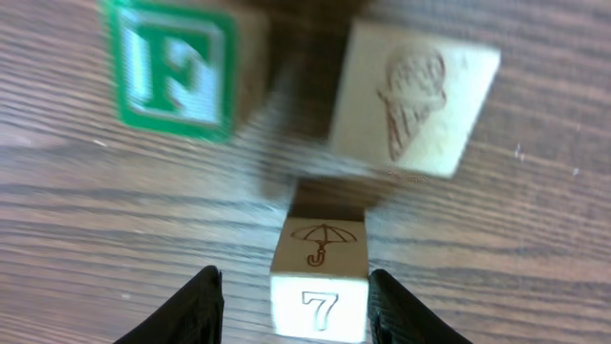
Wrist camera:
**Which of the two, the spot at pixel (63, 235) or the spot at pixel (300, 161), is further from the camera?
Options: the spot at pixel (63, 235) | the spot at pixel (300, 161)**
the spot at pixel (63, 235)

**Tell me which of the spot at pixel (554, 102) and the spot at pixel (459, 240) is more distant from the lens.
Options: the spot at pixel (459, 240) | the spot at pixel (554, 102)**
the spot at pixel (459, 240)

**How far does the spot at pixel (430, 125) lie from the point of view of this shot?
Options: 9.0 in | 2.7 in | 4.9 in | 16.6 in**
2.7 in

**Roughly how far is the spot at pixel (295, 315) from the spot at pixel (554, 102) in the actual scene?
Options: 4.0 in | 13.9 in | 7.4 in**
4.0 in

